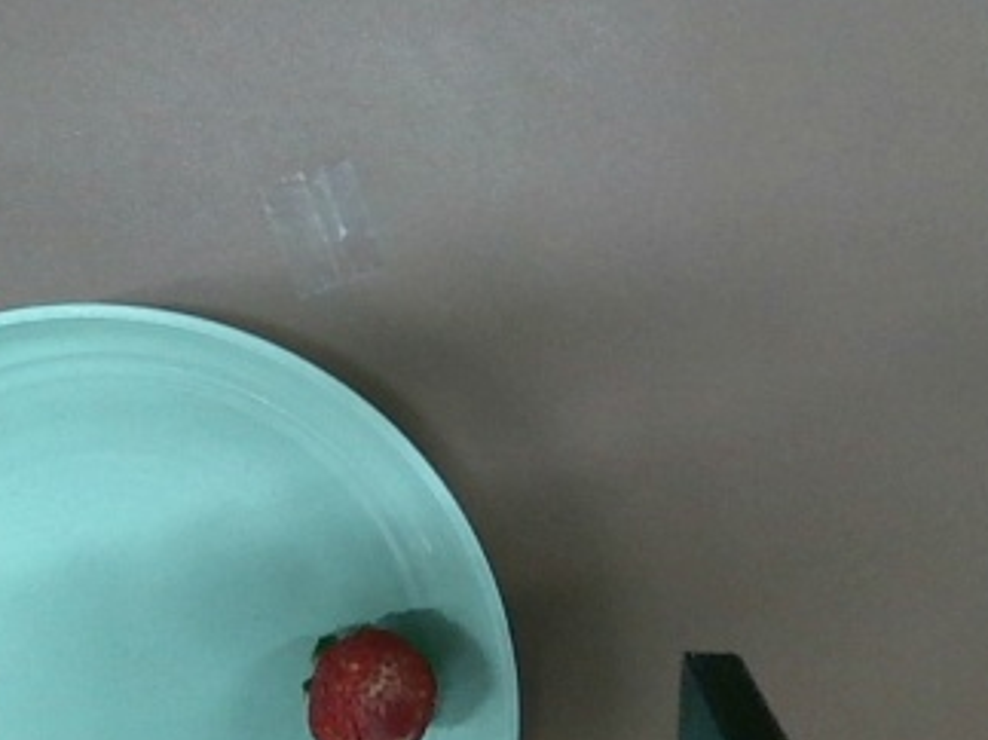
[request] lateral offset of the plate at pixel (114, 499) from the end effector's fingertips.
a) 6 centimetres to the left b) 6 centimetres to the right
[reply] a
[request] lateral/vertical alignment correction for the strawberry
a) 0 centimetres to the right / 5 centimetres up b) 0 centimetres to the right / 5 centimetres down
[reply] b
[request] Distance from the jaw tips to the plate along the approach axis?
a) 6 centimetres b) 13 centimetres
[reply] b
[request] Advance the TCP 20 centimetres along its approach direction: would it remain short of the strawberry?
a) No b) Yes
[reply] a
